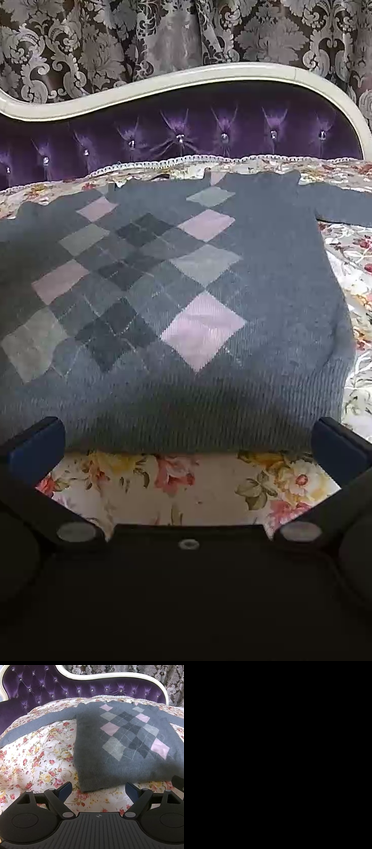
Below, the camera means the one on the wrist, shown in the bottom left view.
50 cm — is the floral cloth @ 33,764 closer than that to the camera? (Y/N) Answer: Y.
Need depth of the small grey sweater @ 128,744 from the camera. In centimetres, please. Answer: Approximately 25.8 cm.
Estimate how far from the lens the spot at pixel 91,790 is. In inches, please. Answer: The camera is 7.6 in from the spot at pixel 91,790.
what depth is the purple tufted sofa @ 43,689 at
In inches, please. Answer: Looks like 22.4 in.
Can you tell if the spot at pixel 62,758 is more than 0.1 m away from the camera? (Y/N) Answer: Y.
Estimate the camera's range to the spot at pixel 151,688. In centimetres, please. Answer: The spot at pixel 151,688 sits about 52.9 cm away.
